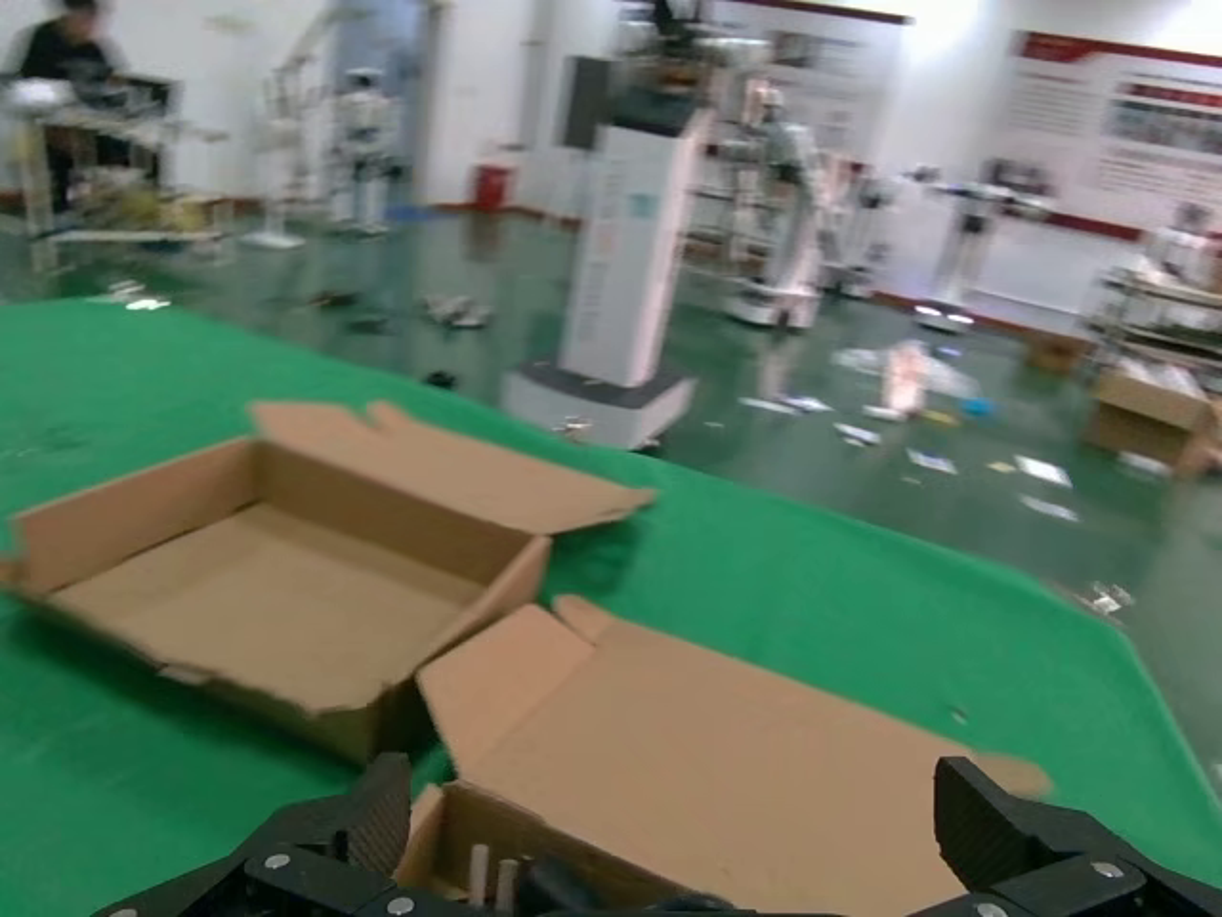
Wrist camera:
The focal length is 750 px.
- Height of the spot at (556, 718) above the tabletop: 3.9 cm
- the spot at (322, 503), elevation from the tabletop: 1.7 cm
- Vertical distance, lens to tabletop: 30.6 cm
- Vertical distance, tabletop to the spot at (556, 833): 5.6 cm
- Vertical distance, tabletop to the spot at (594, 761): 4.4 cm
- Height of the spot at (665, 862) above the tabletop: 5.3 cm
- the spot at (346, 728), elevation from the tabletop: 3.7 cm
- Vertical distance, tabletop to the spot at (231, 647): 0.0 cm
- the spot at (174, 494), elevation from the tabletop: 3.4 cm
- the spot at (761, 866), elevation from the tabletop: 4.7 cm
